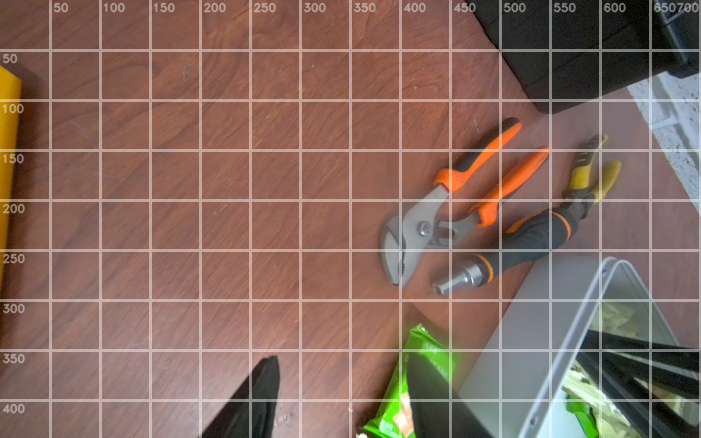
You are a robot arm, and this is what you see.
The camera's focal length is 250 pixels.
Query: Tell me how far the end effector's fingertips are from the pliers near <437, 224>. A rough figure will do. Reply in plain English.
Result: About 14 centimetres straight-line.
